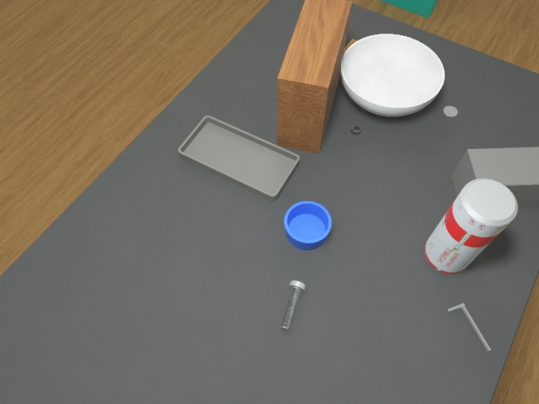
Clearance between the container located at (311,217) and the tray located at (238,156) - 3 cm
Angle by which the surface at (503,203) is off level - 0°
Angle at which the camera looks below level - 60°
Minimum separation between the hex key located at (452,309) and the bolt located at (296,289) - 16 cm
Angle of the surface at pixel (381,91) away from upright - 90°
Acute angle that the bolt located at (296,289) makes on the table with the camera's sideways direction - 72°
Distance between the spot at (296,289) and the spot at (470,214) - 20 cm
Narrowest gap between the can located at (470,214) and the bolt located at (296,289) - 15 cm
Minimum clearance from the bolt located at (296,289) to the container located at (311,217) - 5 cm
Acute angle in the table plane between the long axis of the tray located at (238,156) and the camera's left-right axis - 29°
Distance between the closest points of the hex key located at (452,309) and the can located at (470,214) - 3 cm
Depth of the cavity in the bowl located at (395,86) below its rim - 5 cm
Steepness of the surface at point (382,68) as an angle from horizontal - 32°
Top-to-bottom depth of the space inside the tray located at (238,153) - 1 cm
